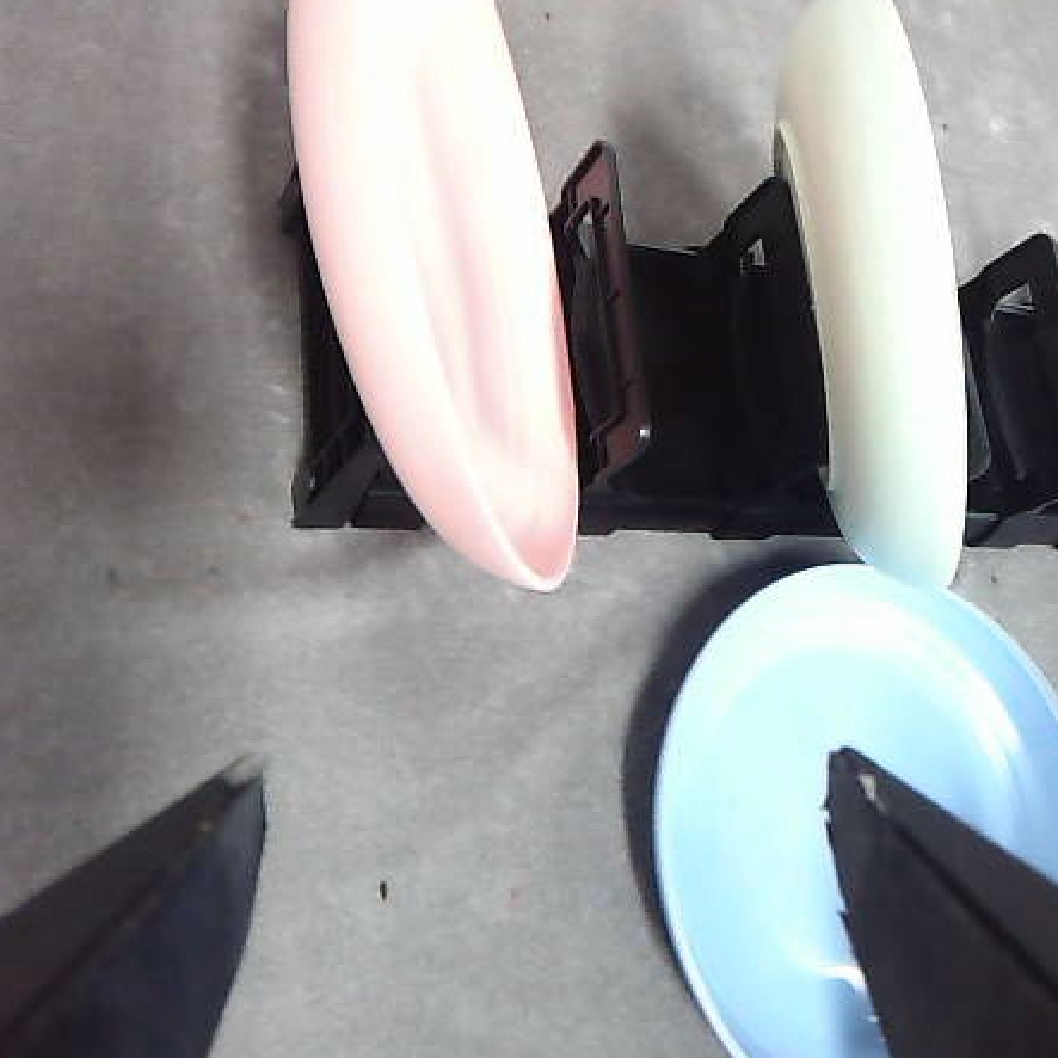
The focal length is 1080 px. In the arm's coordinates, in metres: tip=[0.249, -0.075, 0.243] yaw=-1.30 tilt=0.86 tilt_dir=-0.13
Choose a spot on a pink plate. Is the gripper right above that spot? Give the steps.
Pink plate: at (438, 364)
Where the gripper would land: (232, 918)
Gap right in the picture ≈ 0.005 m
Gap up in the picture ≈ 0.097 m
Picture right, in the arm's axes = (cos(yaw), sin(yaw)) = (cos(-1.30), sin(-1.30)) = (0.267, -0.964)
Picture up, in the arm's axes = (-sin(yaw), cos(yaw)) = (0.964, 0.267)
Move = gap right × picture right + gap up × picture up = 0.005 × (0.267, -0.964) + 0.097 × (0.964, 0.267) = (0.095, 0.021) m
New position = tip + move = (0.249, -0.075) + (0.095, 0.021) = (0.344, -0.054) m
Length of the move = √(0.095² + 0.021²) = 0.097 m
Lined up (within 0.02 m)? 0.097 ≥ 0.02, so no
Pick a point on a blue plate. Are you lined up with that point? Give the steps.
Blue plate: at (856, 657)
Where the gripper would land: (232, 918)
Gap right in the picture ≈ 0.229 m
Gap up in the picture ≈ 0.101 m
Picture right, in the arm's axes = (cos(yaw), sin(yaw)) = (cos(-1.30), sin(-1.30)) = (0.267, -0.964)
Picture up, in the arm's axes = (-sin(yaw), cos(yaw)) = (0.964, 0.267)
Move = gap right × picture right + gap up × picture up = 0.229 × (0.267, -0.964) + 0.101 × (0.964, 0.267) = (0.159, -0.194) m
New position = tip + move = (0.249, -0.075) + (0.159, -0.194) = (0.408, -0.269) m
Length of the move = √(0.159² + (-0.194)²) = 0.251 m
Lined up (within 0.02 m)? 0.251 ≥ 0.02, so no
